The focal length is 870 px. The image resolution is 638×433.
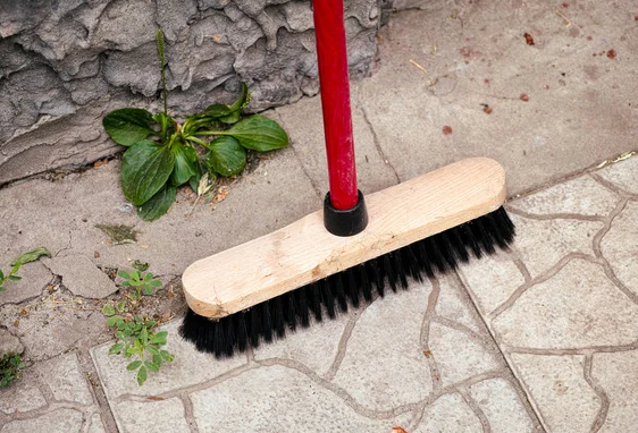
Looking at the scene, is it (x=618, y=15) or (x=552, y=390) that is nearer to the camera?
(x=552, y=390)

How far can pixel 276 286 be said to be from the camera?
202 centimetres

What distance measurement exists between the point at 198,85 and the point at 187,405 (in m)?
0.89

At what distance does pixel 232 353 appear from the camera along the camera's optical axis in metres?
2.14

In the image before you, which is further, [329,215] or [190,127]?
[190,127]

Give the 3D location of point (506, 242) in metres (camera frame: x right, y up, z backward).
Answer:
(0.50, -0.07, -2.31)

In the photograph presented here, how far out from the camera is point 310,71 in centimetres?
254

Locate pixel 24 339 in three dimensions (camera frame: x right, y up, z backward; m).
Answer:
(-0.73, -0.31, -2.18)

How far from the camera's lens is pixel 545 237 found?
2.33m

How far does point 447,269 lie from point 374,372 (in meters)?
0.36

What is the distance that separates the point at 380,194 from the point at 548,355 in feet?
1.85

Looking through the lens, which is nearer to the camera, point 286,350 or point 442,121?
point 286,350

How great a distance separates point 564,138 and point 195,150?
3.46 feet

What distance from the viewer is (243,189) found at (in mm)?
2421

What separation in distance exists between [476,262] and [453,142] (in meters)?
0.40

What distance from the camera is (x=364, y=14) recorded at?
8.11ft

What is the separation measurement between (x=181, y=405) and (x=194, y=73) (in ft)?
2.95

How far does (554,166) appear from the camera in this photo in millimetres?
2455

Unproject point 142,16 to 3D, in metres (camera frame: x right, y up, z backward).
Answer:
(-0.45, 0.51, -2.20)

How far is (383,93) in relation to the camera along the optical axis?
2605 millimetres

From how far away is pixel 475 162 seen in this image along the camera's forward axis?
2.21 m
